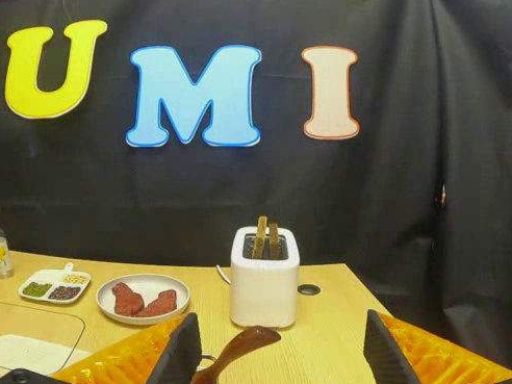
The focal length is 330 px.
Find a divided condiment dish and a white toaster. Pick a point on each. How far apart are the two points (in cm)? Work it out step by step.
Divided condiment dish: pixel (54, 285), depth ≈ 61.6 cm
White toaster: pixel (263, 282), depth ≈ 56.3 cm
Offset across the image ≈ 51.8 cm
Depth offset = 61.6 - 56.3 = 5.3 cm
Straight-line distance = √(offset across the image² + depth offset²) = √(51.8² + 5.3²) = 52.1 cm
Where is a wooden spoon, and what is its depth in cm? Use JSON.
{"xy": [228, 350], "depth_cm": 29.7}
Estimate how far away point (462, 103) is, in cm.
91.0
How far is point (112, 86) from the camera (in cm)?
80.5
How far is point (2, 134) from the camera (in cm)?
70.8
